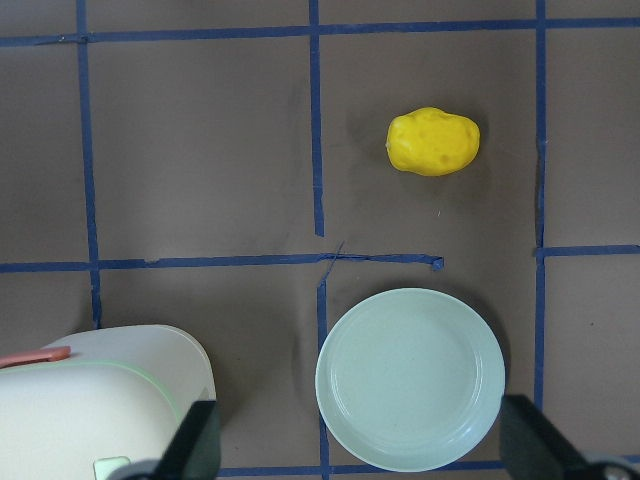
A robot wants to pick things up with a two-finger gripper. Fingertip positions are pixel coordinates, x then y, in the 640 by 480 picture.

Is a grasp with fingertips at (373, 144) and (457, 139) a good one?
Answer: No

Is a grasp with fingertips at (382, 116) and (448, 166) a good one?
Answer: No

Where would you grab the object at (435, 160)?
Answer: [[417, 185], [441, 102]]

